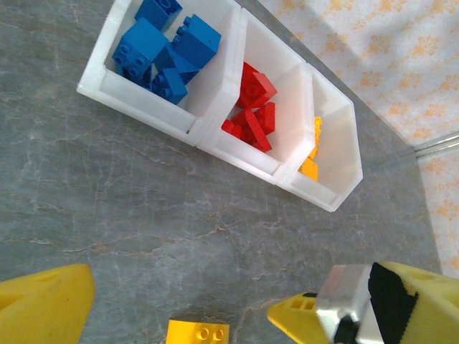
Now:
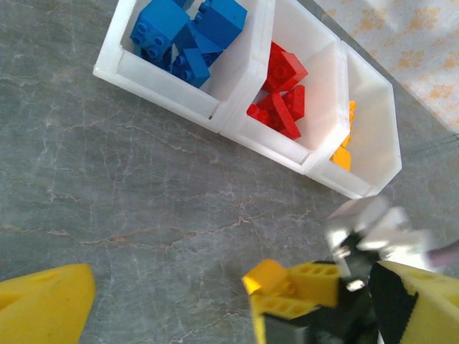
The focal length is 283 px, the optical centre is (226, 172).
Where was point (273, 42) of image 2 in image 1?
[246, 63]
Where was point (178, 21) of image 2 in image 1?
[158, 44]
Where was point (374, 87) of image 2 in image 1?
[336, 104]
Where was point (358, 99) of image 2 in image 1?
[323, 115]
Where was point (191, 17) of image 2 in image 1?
[170, 40]
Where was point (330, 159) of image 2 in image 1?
[299, 170]
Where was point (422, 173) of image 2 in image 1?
[383, 183]
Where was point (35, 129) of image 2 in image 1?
[19, 142]
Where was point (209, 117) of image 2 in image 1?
[187, 132]
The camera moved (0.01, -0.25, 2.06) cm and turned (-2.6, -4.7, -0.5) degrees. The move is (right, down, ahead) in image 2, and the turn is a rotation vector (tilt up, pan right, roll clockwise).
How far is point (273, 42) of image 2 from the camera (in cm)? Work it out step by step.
In image 1: (246, 63)
Lens distortion: small
Without the rotation = (246, 63) rotated by (2.6, 4.7, 0.5) degrees = (271, 47)
Disparity in y = 47 - 42 = 5 px, too small to triangulate
Depth ≈ 36.9 cm
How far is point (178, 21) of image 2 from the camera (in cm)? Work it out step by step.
In image 1: (158, 44)
Lens distortion: small
Without the rotation = (158, 44) rotated by (2.6, 4.7, 0.5) degrees = (182, 30)
Disparity in y = 30 - 21 = 9 px, too small to triangulate
Depth ≈ 24.5 cm
